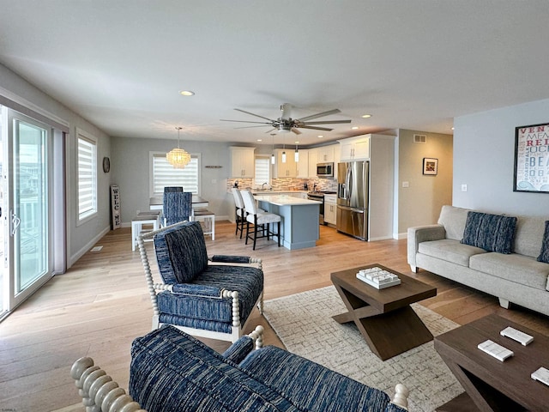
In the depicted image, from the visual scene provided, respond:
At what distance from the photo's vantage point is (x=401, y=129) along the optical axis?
585 cm

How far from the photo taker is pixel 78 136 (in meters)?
4.58

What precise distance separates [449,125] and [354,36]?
434cm

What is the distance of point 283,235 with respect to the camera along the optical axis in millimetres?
5406

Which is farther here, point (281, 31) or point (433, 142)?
point (433, 142)

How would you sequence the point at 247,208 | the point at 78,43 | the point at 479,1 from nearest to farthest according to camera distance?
the point at 479,1, the point at 78,43, the point at 247,208

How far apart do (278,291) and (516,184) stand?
3.72 m

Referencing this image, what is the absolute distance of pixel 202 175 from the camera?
7.99 m

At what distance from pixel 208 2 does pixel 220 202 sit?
267 inches

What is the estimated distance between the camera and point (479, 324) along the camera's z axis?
1719 millimetres

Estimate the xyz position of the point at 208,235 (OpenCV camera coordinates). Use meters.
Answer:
(-1.50, 0.67, 6.30)

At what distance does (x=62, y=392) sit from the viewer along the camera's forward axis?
5.65 feet

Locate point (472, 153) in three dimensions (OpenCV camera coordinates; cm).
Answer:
(324, -86, 452)

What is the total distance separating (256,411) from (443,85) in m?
3.70

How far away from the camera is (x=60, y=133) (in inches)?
149

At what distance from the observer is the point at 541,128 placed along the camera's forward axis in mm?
3662

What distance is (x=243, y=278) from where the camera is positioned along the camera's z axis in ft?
7.60

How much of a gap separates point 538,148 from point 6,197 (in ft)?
20.6

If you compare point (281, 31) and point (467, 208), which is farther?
point (467, 208)

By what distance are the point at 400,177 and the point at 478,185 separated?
161 centimetres

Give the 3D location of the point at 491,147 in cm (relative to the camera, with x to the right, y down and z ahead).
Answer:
(334, -91, 426)

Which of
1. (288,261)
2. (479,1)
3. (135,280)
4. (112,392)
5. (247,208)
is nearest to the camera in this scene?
(112,392)

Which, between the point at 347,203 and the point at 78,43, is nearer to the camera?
the point at 78,43
